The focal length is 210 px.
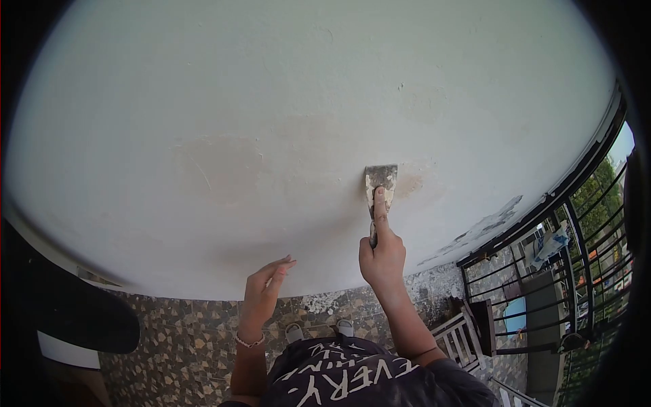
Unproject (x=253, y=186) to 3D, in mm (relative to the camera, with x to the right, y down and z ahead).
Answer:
(-98, -24, 287)

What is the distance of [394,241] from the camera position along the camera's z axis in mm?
313

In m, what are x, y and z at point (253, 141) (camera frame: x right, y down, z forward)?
(-0.077, -0.069, 0.217)

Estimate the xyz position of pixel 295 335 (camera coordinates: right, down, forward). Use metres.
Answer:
(-0.195, 0.952, 1.271)

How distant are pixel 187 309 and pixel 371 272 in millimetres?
1797

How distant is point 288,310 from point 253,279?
123.9cm

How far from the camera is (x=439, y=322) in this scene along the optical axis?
1363mm

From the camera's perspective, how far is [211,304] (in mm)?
1401

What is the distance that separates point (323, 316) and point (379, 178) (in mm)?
1378

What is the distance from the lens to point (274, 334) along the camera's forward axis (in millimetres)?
1281

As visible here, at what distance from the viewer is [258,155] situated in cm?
23.8

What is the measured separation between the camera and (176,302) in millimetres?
1392

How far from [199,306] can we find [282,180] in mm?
1701

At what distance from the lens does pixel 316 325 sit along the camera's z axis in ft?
4.373

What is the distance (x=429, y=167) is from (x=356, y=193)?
13.2cm

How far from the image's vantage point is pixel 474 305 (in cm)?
101.9

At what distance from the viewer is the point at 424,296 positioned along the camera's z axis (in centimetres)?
145.9

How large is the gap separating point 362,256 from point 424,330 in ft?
0.701
